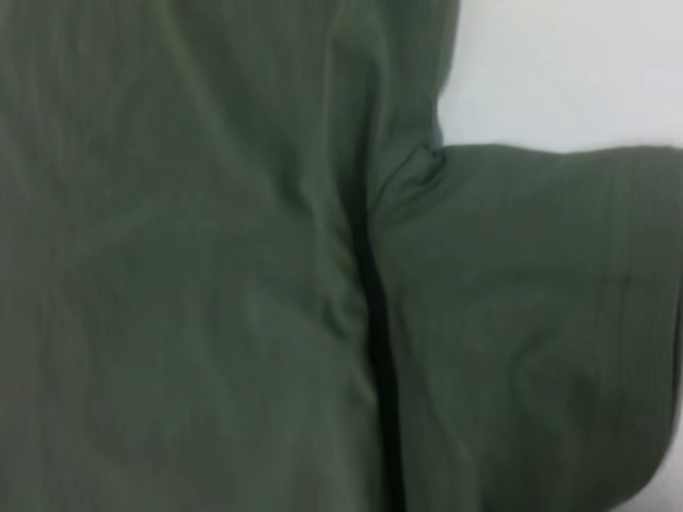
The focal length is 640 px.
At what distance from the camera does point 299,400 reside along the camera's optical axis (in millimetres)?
245

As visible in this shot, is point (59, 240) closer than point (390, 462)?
No

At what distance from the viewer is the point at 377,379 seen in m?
0.228

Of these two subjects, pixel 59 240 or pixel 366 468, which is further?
pixel 59 240

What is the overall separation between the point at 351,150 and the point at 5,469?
0.885 feet

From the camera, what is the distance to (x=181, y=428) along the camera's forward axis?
11.08 inches

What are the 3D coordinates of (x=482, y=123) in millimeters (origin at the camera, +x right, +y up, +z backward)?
(46, 46, -221)

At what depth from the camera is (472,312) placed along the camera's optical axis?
21.3cm

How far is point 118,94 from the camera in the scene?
34.3 centimetres

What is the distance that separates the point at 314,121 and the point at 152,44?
125 millimetres

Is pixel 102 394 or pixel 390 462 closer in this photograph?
pixel 390 462

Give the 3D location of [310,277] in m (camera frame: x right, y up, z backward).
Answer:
(-0.015, -0.008, -0.248)

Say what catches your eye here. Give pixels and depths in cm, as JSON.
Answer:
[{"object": "sleeve", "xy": [534, 321], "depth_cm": 20.3}]

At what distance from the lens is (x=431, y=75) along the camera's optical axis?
23.1 cm

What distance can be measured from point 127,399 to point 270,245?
0.111 meters

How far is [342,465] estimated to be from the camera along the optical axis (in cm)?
23.0

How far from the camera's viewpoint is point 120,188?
0.331m

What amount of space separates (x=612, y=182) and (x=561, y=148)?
0.77 inches
